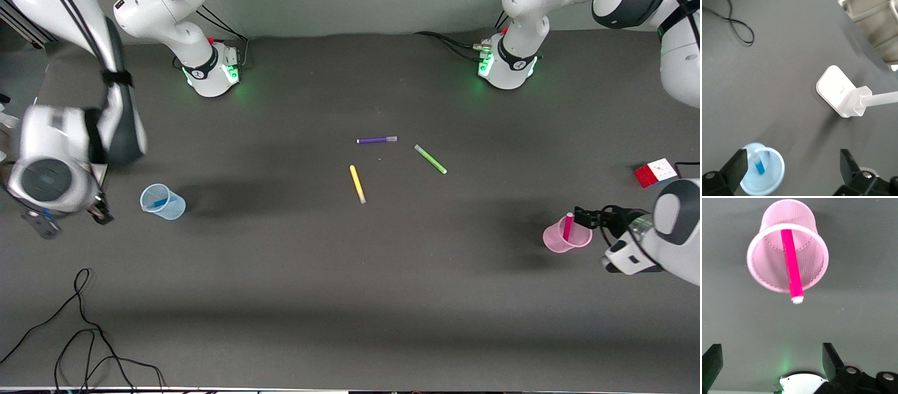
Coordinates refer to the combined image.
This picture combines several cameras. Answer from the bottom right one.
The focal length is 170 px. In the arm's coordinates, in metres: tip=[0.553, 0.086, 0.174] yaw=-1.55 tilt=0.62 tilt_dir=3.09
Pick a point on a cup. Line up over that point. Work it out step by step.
Cup: pixel (767, 263)
Where the gripper would land: (782, 259)
Error right in the picture: about -0.016 m
Error up in the picture: about 0.029 m, ignoring height (the point only appears below the landing spot because of the viewpoint)
Picture right, in the arm's axes = (cos(yaw), sin(yaw)) = (cos(-1.55), sin(-1.55)) = (0.021, -1.000)
Picture up, in the arm's axes = (-sin(yaw), cos(yaw)) = (1.000, 0.021)
Move = error right * picture right + error up * picture up = -0.016 * (0.021, -1.000) + 0.029 * (1.000, 0.021) = (0.029, 0.017) m
Target = tip + move = (0.553, 0.086) + (0.029, 0.017) = (0.582, 0.103) m
Length of the move = sqrt(0.029^2 + 0.017^2) = 0.034 m
Lined up to begin with (within 0.02 m)? 0.034 >= 0.02, so no
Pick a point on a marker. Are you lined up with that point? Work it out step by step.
Marker: pixel (791, 263)
Where the gripper would land: (782, 259)
Error right in the picture: about 0.016 m
Error up in the picture: about 0.045 m, ignoring height (the point only appears below the landing spot because of the viewpoint)
Picture right, in the arm's axes = (cos(yaw), sin(yaw)) = (cos(-1.55), sin(-1.55)) = (0.021, -1.000)
Picture up, in the arm's axes = (-sin(yaw), cos(yaw)) = (1.000, 0.021)
Move = error right * picture right + error up * picture up = 0.016 * (0.021, -1.000) + 0.045 * (1.000, 0.021) = (0.045, -0.015) m
Target = tip + move = (0.553, 0.086) + (0.045, -0.015) = (0.598, 0.071) m
Length of the move = sqrt(0.045^2 + (-0.015)^2) = 0.047 m
Lined up (within 0.02 m)? 0.047 >= 0.02, so no
